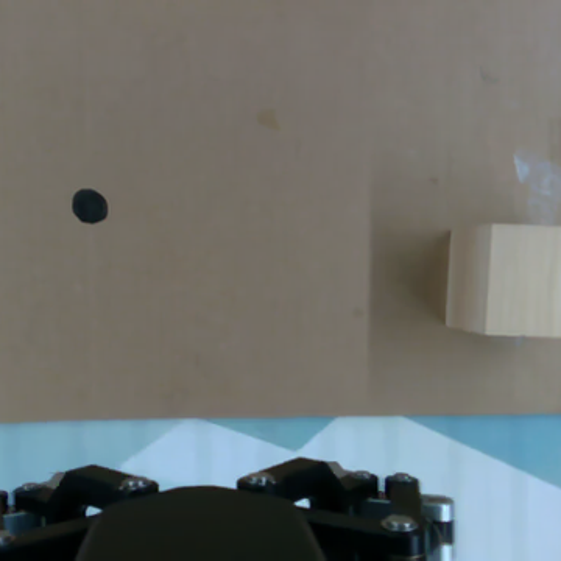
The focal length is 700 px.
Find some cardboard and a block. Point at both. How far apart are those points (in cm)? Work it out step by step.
Cardboard: pixel (292, 133), depth ≈ 43.7 cm
Block: pixel (524, 267), depth ≈ 38.0 cm
Gap across the image ≈ 14.5 cm
Depth gap = 43.7 - 38.0 = 5.7 cm
Total distance = sqrt(gap across the image^2 + depth gap^2) = sqrt(14.5^2 + 5.7^2) = 15.6 cm
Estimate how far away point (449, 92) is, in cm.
43.9
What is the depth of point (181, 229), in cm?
43.7
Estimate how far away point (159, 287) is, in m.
0.44
